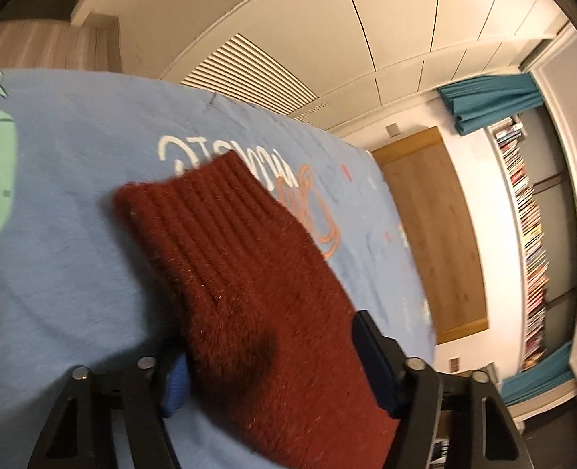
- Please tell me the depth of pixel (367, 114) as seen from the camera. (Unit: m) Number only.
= 1.456
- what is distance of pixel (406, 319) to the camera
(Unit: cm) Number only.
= 59.5
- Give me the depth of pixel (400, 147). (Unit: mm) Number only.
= 1443
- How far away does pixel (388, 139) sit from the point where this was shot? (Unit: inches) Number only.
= 59.7
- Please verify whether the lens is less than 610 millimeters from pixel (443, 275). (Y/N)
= N
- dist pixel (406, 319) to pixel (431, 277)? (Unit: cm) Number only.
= 116.9
